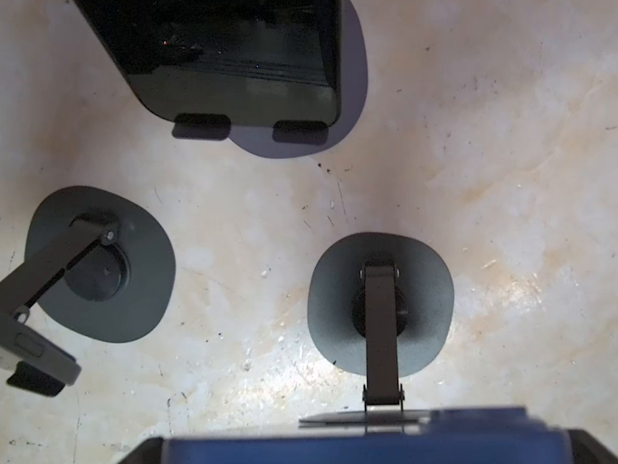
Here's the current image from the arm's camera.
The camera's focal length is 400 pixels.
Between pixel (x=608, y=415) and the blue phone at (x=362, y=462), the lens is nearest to the blue phone at (x=362, y=462).
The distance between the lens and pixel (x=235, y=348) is 24.5 centimetres.
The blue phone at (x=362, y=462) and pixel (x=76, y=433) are 27.7 centimetres apart.
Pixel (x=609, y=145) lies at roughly 18.6 centimetres from the camera.
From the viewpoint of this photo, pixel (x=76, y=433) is 27.5 centimetres away.
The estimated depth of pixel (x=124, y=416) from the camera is 26.7 centimetres.
